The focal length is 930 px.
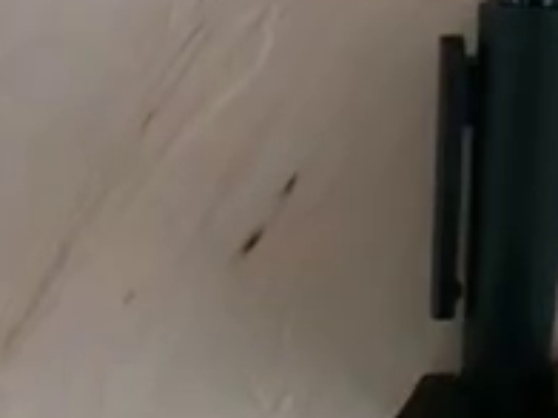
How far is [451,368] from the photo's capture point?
110 mm

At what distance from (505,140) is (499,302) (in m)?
0.018

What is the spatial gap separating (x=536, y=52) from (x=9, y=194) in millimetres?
58

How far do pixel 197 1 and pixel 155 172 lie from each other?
0.019 metres

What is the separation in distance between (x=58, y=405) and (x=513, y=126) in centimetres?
6.3

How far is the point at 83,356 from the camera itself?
110mm

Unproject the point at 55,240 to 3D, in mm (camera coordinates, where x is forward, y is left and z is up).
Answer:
(106, 24, -4)

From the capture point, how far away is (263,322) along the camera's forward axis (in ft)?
0.355

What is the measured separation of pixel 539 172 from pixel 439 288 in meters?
0.018

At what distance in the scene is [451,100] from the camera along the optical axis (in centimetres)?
9.7

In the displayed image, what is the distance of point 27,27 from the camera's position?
0.323 ft

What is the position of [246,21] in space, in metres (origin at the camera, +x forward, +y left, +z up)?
(0.097, 0.003, 0.019)

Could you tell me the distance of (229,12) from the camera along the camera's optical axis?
0.319ft

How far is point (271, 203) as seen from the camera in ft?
0.340

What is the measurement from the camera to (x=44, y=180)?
0.104 meters

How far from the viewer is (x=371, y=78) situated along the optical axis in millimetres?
99

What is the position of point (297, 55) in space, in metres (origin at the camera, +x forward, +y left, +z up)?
(0.098, -0.002, 0.016)

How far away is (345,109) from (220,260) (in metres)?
0.022
